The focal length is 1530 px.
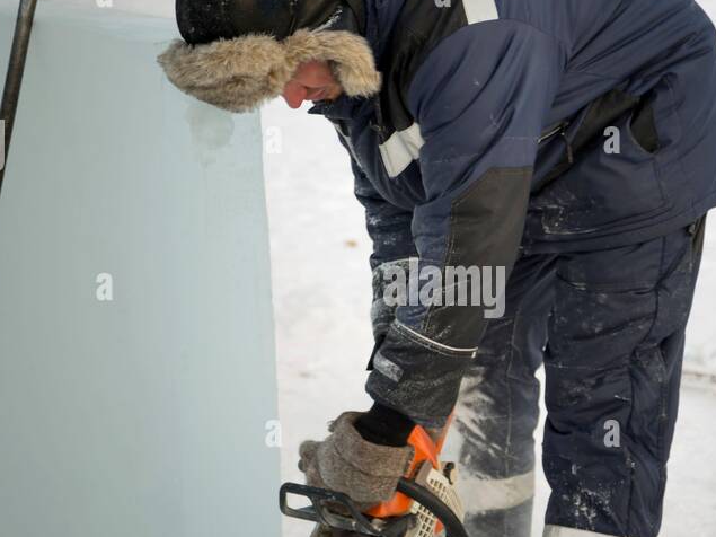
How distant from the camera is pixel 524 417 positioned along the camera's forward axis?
3.24 m

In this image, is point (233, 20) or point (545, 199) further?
point (545, 199)

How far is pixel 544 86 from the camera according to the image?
8.00ft

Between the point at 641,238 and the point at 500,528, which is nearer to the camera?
the point at 641,238

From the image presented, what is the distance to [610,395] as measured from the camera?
280 cm

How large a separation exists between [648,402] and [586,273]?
0.27m

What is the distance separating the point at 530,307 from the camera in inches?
121

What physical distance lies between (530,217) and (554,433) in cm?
43

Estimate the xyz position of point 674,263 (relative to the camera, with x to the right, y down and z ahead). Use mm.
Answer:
(586, -10, 2809)

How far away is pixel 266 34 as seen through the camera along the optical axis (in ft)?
7.75

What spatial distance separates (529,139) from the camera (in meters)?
2.39

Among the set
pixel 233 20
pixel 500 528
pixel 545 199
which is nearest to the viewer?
pixel 233 20

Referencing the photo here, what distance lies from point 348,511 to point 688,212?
84cm

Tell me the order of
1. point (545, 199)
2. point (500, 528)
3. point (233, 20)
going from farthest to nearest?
point (500, 528) → point (545, 199) → point (233, 20)

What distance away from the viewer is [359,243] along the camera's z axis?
566 centimetres

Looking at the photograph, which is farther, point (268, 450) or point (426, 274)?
point (268, 450)

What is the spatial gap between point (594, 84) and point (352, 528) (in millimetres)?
874

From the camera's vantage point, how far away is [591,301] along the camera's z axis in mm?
2810

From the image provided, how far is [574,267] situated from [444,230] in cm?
53

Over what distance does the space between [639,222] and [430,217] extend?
0.52m

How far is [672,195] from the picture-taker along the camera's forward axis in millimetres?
2749

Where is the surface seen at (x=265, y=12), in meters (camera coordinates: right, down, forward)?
(-0.14, -0.39, 2.35)

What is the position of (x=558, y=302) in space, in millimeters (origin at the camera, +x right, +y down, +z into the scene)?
(380, 65, 2882)
